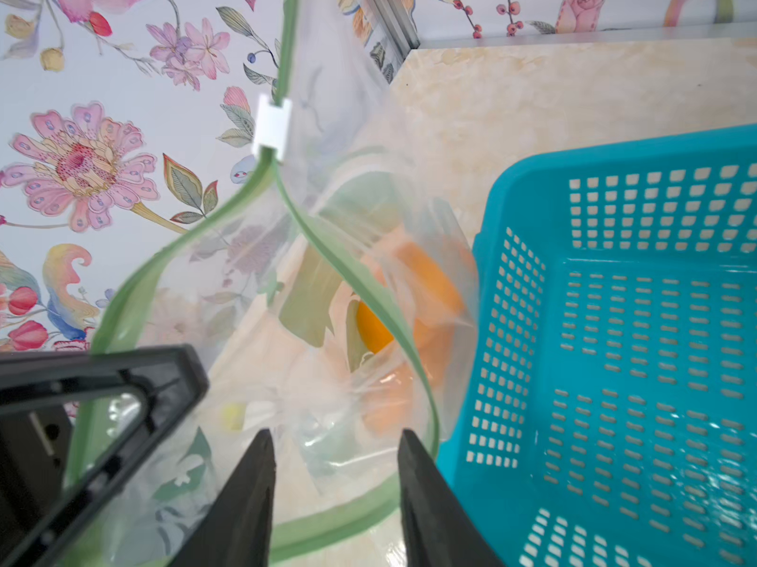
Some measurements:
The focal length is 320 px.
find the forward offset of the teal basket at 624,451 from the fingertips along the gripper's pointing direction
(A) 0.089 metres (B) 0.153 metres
A
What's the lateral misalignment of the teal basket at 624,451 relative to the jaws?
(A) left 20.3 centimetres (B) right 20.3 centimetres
B
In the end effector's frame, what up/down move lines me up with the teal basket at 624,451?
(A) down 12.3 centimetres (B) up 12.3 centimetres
A
